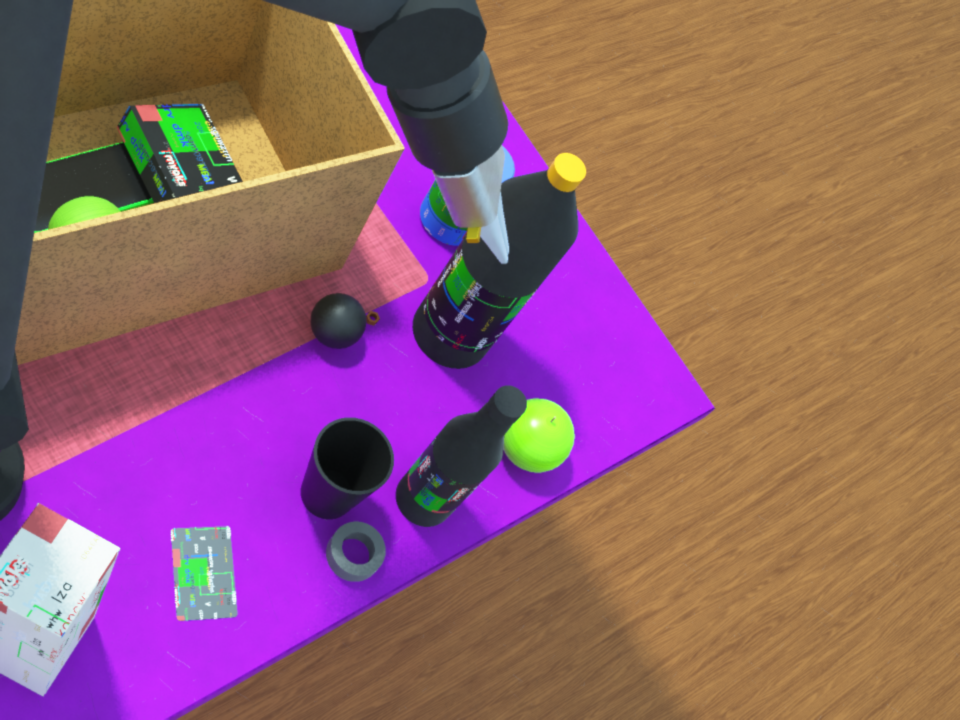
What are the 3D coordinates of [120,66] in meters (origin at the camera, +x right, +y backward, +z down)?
(-0.364, -1.286, -0.297)

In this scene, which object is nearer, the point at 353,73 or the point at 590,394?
the point at 353,73

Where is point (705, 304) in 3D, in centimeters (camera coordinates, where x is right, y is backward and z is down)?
(44.0, -247.9, -10.8)

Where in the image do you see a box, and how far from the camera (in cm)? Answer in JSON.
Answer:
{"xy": [48, 595], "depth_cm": 91.3}

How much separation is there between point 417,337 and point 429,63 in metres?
0.578

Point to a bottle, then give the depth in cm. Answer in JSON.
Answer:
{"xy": [492, 286], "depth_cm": 120.7}

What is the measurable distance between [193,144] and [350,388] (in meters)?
0.297

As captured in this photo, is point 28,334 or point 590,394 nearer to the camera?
point 28,334

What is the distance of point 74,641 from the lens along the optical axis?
1.038m

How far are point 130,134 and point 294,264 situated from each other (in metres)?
0.212

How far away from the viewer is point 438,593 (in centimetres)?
200.4

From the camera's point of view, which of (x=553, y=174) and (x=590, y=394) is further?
(x=590, y=394)

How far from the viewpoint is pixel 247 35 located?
1346 mm

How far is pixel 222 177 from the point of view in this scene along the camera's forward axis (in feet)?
4.262

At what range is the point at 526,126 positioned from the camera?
8.273 feet

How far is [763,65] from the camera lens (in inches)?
112.79

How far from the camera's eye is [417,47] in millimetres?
766

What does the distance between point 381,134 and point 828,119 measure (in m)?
1.920

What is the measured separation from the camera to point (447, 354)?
132.2cm
